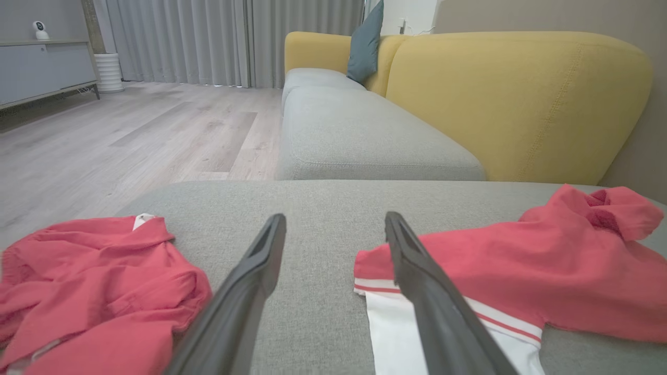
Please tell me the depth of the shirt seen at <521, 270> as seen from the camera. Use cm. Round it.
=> 22 centimetres
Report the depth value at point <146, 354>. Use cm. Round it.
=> 15 centimetres
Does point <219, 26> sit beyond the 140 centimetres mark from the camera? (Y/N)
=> Y
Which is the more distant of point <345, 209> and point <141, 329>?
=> Point <345, 209>
